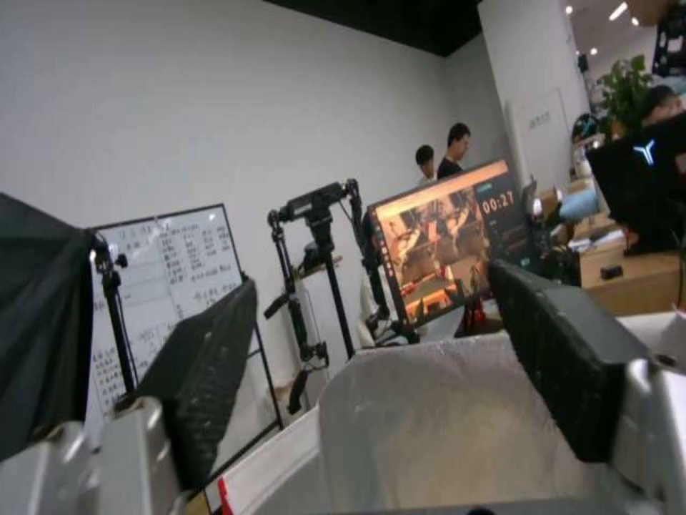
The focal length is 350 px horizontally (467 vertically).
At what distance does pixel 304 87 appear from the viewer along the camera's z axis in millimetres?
3418

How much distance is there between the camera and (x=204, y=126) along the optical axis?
102.48 inches

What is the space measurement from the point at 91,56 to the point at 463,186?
2.286 meters

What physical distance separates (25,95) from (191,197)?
0.935 m

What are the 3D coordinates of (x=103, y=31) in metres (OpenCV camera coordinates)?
(-1.511, -1.107, 2.212)

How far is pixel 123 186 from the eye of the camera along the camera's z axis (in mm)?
2147

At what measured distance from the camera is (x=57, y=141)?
6.366 ft

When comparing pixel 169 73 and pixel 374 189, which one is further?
pixel 374 189

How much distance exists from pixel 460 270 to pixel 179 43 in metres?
2.429

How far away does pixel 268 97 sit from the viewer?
307.5 centimetres

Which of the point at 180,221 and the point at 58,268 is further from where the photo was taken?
the point at 180,221

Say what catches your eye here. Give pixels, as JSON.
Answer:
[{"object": "bag", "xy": [429, 421]}]

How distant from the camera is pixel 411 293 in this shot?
1207 mm

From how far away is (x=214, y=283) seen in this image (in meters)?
2.492

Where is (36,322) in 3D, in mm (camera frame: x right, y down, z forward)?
(-612, 92, 697)

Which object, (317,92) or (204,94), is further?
(317,92)

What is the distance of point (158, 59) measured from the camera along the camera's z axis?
2.443 meters

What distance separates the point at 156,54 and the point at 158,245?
1.035 meters
